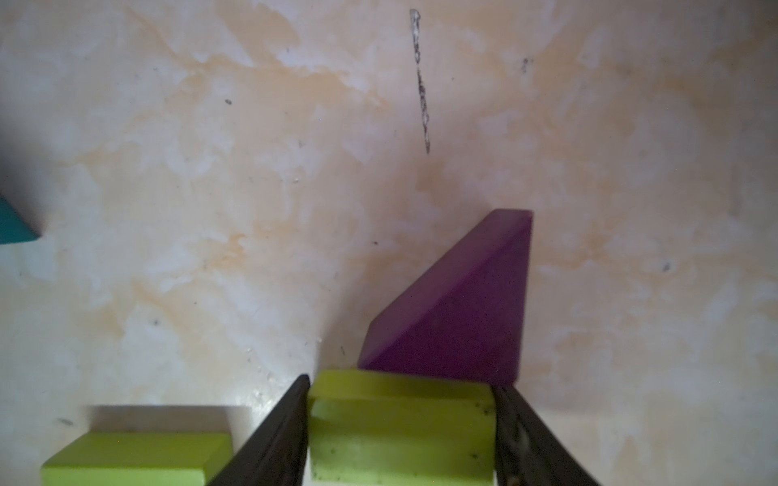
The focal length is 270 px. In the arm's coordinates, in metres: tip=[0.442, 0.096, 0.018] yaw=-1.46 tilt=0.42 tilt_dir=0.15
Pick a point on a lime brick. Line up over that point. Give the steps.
Lime brick: pixel (400, 433)
Spot straight below the gripper: (392, 394)
Error right in the image ~ 0.002 m
Error up in the image ~ -0.005 m
Image right, in the arm's axes = (cos(yaw), sin(yaw)) = (cos(-1.46), sin(-1.46)) = (0.111, -0.994)
Image up, in the arm's axes = (-sin(yaw), cos(yaw)) = (0.994, 0.111)
Move = error right * image right + error up * image up = 0.002 * (0.111, -0.994) + (-0.005) * (0.994, 0.111) = (-0.005, -0.003) m
Goal = tip + move = (0.442, 0.096) + (-0.005, -0.003) = (0.437, 0.093) m
Length of the move = sqrt((-0.005)**2 + (-0.003)**2) = 0.006 m
Already lined up (within 0.02 m)? 0.006 < 0.02, so yes
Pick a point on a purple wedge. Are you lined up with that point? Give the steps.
Purple wedge: pixel (459, 312)
Spot straight below the gripper: (392, 394)
Error right in the image ~ 0.017 m
Error up in the image ~ 0.035 m
Image right, in the arm's axes = (cos(yaw), sin(yaw)) = (cos(-1.46), sin(-1.46)) = (0.111, -0.994)
Image up, in the arm's axes = (-sin(yaw), cos(yaw)) = (0.994, 0.111)
Move = error right * image right + error up * image up = 0.017 * (0.111, -0.994) + 0.035 * (0.994, 0.111) = (0.037, -0.013) m
Goal = tip + move = (0.442, 0.096) + (0.037, -0.013) = (0.479, 0.083) m
Length of the move = sqrt(0.037**2 + (-0.013)**2) = 0.039 m
Lined up (within 0.02 m)? 0.039 >= 0.02, so no
